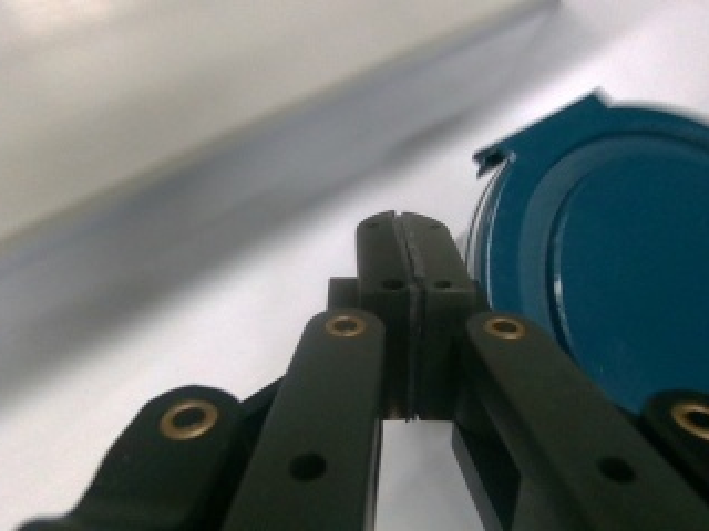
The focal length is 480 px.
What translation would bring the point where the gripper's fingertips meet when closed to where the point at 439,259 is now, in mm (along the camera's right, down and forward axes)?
(10, 3, -11)

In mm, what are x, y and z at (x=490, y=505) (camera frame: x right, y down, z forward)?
(20, 35, 69)

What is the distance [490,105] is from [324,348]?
20.4cm

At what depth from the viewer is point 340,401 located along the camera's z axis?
0.205ft

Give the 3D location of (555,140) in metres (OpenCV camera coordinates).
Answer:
(0.063, -0.039, 0.148)

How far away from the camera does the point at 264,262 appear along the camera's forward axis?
0.18 metres

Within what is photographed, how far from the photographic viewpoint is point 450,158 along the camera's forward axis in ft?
0.73

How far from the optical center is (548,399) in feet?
0.20

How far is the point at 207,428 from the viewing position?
0.06m

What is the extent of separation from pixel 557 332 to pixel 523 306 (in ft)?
0.04

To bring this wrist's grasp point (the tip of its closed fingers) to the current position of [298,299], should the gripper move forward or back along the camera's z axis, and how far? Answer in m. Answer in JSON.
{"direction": "forward", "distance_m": 0.074}

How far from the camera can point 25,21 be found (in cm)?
18.9

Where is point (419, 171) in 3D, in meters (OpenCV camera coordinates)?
(0.029, -0.042, 0.215)

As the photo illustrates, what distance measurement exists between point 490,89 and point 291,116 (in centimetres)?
10.8

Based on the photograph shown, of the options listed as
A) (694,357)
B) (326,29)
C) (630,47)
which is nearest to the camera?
(694,357)

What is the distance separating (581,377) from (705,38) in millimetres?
355

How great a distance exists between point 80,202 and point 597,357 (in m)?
0.17

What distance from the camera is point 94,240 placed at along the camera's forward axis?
0.574ft

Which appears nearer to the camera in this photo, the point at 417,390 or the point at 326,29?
the point at 417,390

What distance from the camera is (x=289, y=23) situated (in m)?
0.22

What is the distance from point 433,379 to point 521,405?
2.9 cm

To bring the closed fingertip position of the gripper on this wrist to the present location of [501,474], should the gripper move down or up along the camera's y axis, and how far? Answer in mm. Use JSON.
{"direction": "down", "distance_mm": 36}

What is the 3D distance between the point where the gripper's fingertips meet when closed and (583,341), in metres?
0.06

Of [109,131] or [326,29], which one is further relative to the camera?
[326,29]

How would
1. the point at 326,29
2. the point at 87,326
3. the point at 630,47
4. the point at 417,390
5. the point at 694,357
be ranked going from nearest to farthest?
the point at 417,390 → the point at 694,357 → the point at 87,326 → the point at 326,29 → the point at 630,47

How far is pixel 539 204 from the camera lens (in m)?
0.14

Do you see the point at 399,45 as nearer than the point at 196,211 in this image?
No
